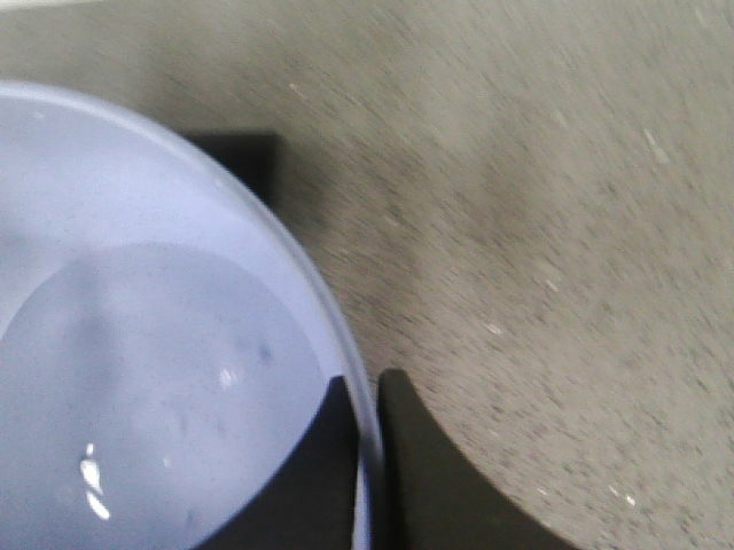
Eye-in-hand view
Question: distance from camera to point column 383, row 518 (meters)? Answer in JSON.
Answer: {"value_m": 0.098}

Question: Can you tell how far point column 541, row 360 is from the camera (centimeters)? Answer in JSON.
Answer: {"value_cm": 27.8}

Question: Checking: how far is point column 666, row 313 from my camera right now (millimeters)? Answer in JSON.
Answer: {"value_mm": 271}

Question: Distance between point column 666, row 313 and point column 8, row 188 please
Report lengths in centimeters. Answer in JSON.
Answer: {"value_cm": 26.9}

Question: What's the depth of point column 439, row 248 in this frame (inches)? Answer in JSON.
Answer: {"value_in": 12.0}

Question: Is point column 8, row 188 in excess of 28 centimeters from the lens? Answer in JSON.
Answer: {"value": false}

